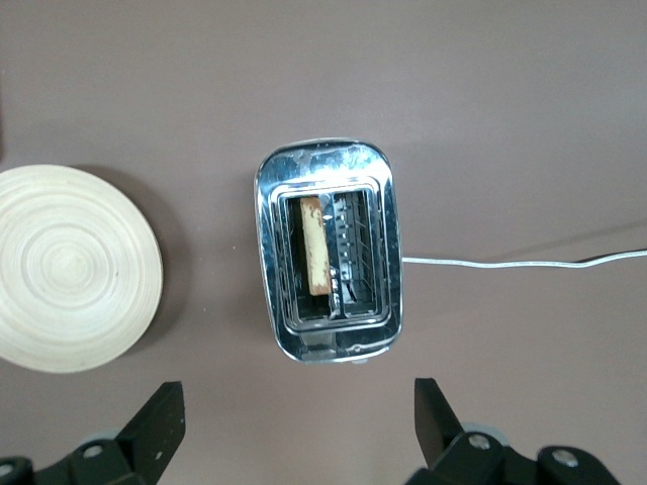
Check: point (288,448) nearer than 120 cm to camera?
Yep.
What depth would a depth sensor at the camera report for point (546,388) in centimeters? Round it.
~66 cm.
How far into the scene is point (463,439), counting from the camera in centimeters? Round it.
~11 cm.
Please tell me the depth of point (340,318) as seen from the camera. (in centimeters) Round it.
~44 cm.
